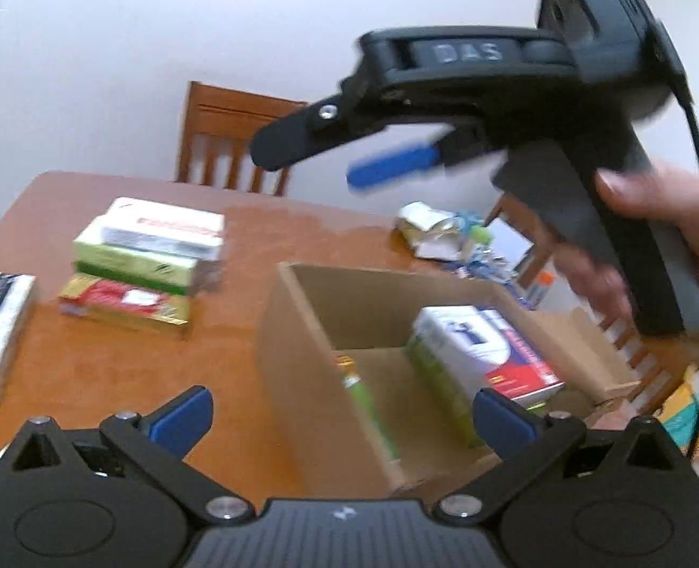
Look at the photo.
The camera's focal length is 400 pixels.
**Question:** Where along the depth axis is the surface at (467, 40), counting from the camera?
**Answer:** That's 9.1cm.

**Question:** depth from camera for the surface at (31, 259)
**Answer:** The camera is 36.3cm from the surface at (31, 259).

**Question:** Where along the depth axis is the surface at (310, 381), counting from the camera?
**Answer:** About 27.6cm from the camera.

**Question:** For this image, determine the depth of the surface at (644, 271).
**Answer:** Depth: 13.3cm.

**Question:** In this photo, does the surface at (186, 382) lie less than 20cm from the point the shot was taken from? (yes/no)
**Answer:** No

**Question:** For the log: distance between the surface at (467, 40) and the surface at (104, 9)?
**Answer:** Best guess: 120.2cm.

